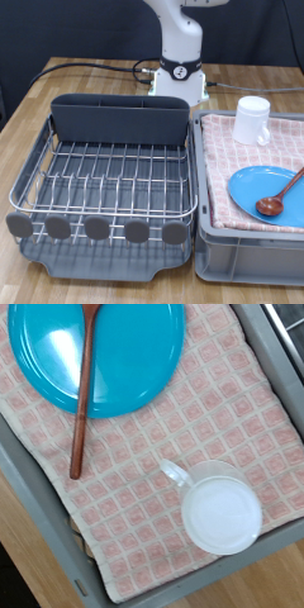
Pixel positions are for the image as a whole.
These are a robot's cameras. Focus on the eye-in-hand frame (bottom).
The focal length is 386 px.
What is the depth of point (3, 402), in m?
0.416
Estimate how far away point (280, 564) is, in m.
0.506
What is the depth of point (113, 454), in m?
0.414
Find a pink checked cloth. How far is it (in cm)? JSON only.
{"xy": [213, 418], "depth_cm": 39.2}
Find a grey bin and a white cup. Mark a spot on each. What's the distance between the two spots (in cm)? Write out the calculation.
Grey bin: pixel (34, 498), depth: about 39.9 cm
White cup: pixel (219, 511), depth: about 33.1 cm
Difference in the image plane: about 17.8 cm
Depth difference = 39.9 - 33.1 = 6.8 cm
Distance = sqrt(difference in the image plane^2 + depth difference^2) = sqrt(17.8^2 + 6.8^2) = 19.1 cm
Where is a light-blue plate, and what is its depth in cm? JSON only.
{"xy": [131, 349], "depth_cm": 38.7}
